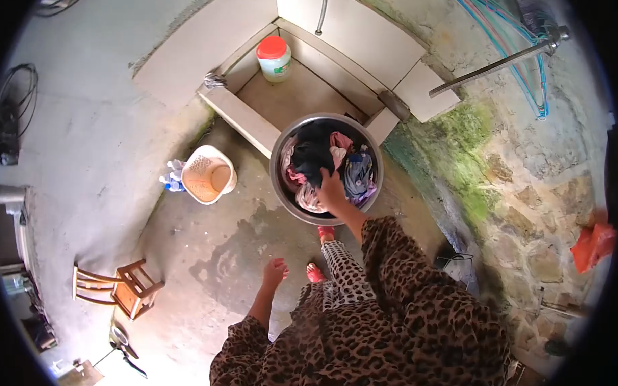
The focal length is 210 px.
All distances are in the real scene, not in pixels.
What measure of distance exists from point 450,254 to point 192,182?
1.845 meters

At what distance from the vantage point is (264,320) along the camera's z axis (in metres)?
0.447

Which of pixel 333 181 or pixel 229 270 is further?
pixel 229 270

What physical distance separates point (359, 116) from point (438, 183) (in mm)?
750

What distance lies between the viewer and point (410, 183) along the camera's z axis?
131.1 centimetres

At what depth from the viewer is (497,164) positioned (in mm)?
679

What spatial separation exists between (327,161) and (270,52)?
0.649 meters

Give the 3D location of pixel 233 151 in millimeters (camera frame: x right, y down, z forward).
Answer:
(-482, -262, 1253)

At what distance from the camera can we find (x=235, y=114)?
2.987ft

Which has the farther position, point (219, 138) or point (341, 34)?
point (219, 138)

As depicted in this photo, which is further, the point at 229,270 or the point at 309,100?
the point at 229,270

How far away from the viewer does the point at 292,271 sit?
124.9 cm

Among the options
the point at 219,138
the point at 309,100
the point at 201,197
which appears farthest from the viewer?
the point at 219,138

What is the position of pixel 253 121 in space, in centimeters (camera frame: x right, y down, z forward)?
(-26.2, -33.5, 91.1)

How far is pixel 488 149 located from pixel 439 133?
299 mm

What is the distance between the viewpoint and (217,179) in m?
1.231

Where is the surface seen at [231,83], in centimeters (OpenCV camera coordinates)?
(-42.2, -59.2, 95.9)

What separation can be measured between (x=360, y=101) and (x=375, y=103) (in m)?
0.086

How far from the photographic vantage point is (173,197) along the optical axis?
1.238 m

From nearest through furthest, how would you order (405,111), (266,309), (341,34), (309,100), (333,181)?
(266,309), (333,181), (341,34), (405,111), (309,100)

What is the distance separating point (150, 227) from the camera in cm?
125.6

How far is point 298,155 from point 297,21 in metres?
0.797

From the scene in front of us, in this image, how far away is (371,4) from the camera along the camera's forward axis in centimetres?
53.0
